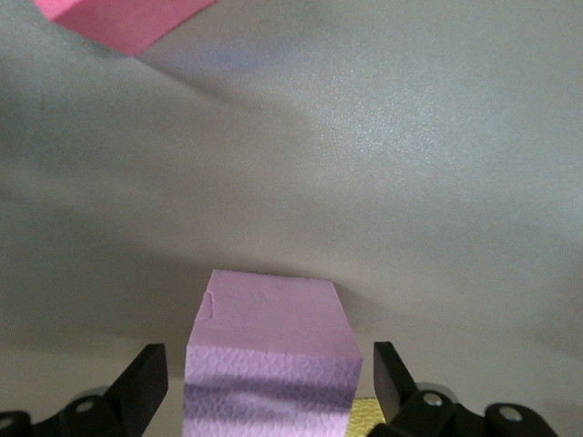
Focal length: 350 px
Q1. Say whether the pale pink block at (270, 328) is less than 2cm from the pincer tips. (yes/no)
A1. no

